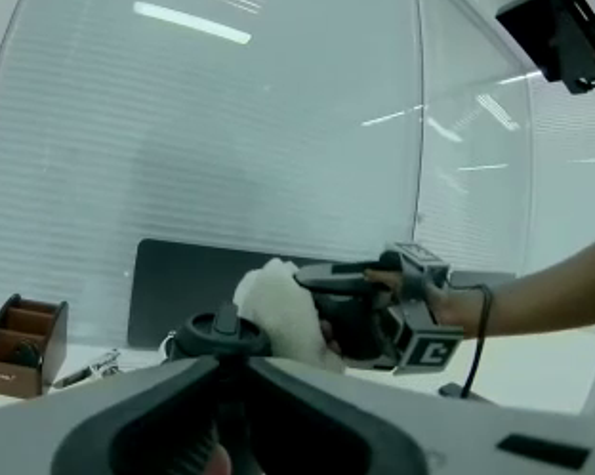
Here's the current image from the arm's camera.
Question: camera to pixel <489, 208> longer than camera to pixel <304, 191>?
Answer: Yes

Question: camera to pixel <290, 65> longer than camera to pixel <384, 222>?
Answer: No

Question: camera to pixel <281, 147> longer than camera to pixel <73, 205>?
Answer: Yes

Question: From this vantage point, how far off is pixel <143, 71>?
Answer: 513 mm

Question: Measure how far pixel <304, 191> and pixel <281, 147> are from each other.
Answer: 130 mm

